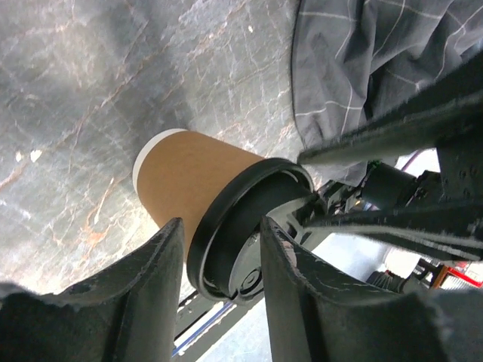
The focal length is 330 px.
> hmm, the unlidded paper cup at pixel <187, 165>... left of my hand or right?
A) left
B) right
A
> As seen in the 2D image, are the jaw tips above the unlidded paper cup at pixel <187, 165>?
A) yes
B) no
B
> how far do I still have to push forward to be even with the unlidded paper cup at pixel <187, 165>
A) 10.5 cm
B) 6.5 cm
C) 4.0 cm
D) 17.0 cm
C
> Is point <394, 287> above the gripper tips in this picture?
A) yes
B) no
B
